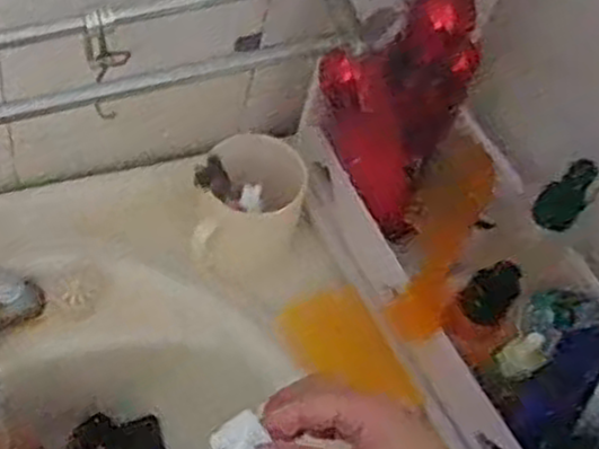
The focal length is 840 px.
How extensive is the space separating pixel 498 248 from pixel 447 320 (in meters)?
0.095

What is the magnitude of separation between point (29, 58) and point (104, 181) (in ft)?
0.425

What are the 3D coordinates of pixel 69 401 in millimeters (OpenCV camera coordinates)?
(-194, 150, 687)

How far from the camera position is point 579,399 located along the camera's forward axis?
1.849 ft

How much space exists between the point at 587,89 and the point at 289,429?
1.067 ft

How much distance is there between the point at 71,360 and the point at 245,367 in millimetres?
144

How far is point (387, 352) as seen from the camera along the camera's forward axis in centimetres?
66.2

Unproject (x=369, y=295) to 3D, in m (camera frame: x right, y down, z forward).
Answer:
(0.050, 0.055, 0.680)

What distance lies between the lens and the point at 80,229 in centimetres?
68.3

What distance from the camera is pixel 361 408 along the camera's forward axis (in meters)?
0.446

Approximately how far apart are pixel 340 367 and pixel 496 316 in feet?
0.439

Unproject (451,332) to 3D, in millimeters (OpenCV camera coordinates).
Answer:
(98, 74, 607)

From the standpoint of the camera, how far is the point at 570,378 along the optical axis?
1.855 feet

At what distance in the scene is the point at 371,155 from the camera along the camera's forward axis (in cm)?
65.1

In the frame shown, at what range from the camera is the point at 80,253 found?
2.252 ft

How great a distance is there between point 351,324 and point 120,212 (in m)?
0.206

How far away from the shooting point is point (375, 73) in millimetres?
621

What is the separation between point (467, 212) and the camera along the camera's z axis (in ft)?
2.217
